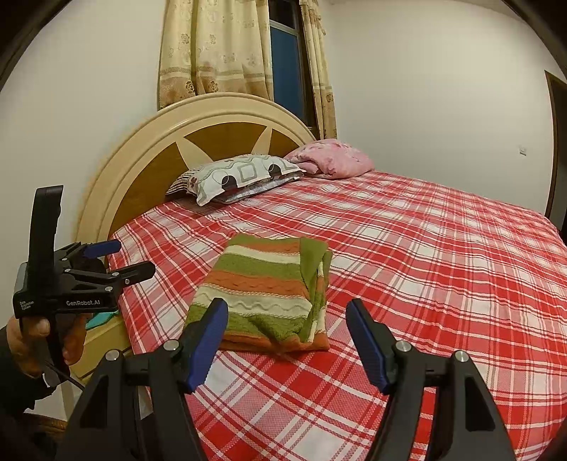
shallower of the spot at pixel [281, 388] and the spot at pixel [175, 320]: The spot at pixel [281, 388]
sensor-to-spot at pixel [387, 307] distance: 338 mm
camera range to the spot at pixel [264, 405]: 210 mm
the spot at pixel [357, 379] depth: 228 mm
